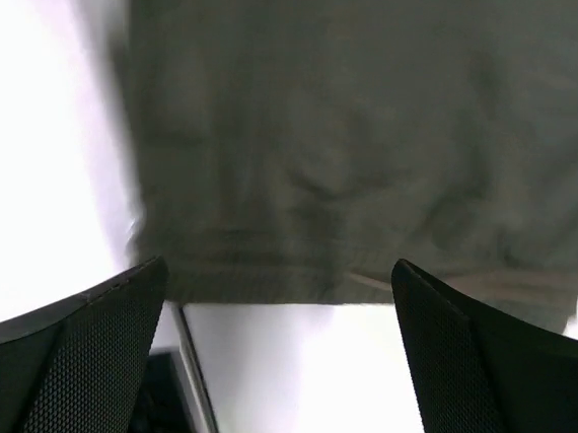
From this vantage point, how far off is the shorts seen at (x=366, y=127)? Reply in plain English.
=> From the viewpoint of this photo, the shorts seen at (x=366, y=127) is 262 mm away.
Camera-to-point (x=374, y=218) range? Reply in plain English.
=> From the lens, point (x=374, y=218) is about 286 mm away.
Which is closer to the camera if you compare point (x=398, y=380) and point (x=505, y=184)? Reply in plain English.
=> Of point (x=398, y=380) and point (x=505, y=184), the one in front from the camera's view is point (x=505, y=184).
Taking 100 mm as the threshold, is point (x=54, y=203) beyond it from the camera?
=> yes
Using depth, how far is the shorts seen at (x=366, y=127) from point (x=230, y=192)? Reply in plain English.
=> The vector from the shorts seen at (x=366, y=127) to point (x=230, y=192) has a length of 100 mm.
